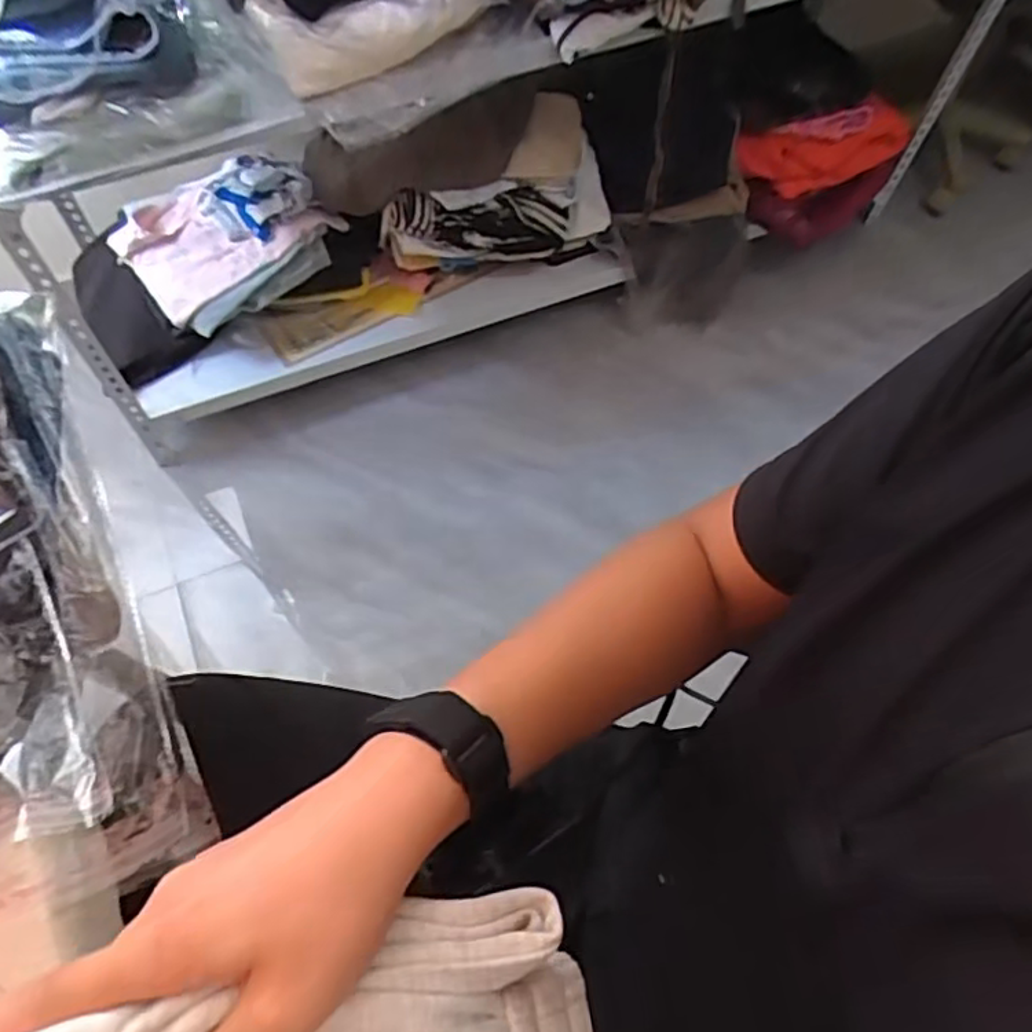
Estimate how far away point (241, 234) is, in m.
1.18
